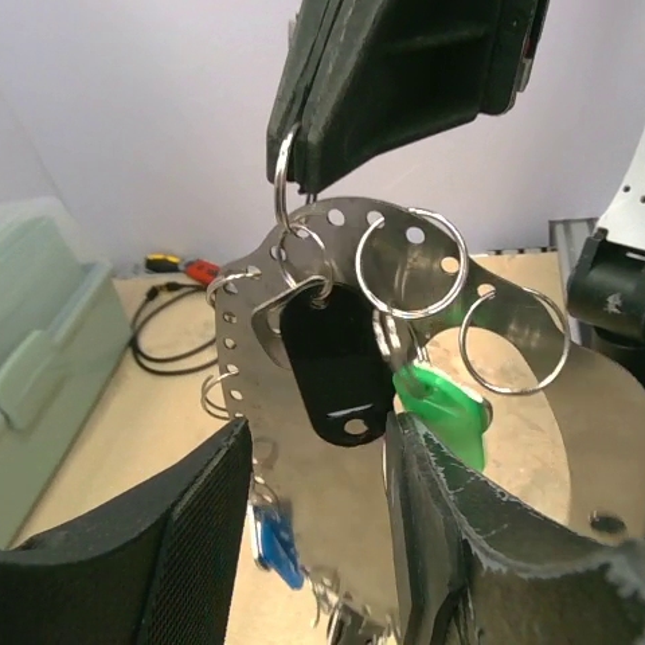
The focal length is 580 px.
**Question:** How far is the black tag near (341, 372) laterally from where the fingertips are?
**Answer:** Right by 0.4 centimetres.

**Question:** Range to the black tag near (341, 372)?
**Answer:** 14.0 centimetres.

